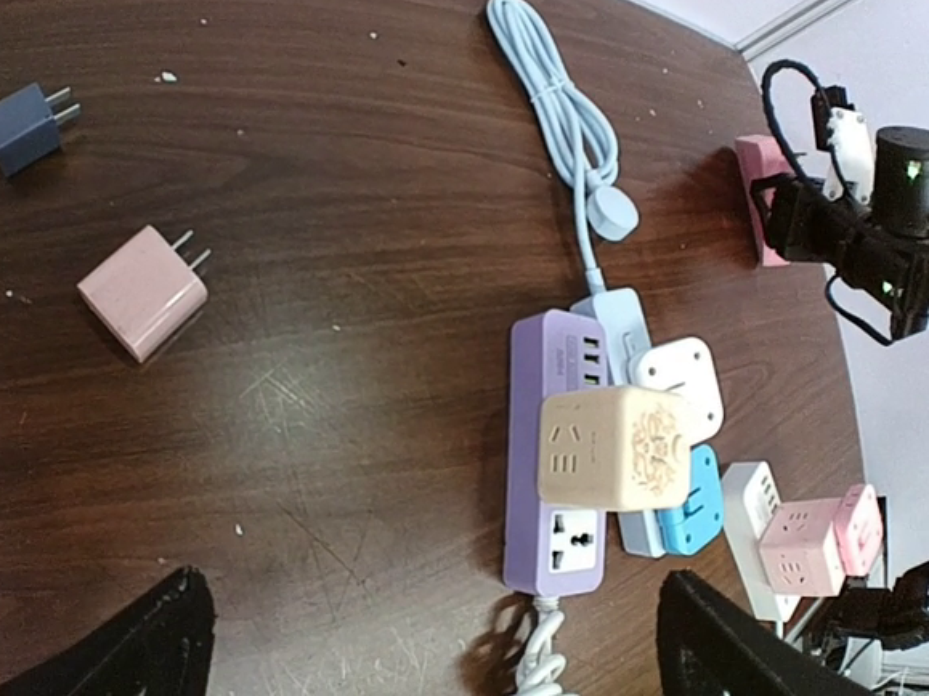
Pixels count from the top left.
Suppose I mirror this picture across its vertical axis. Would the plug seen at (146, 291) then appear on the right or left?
right
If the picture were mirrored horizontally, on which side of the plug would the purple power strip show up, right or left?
left
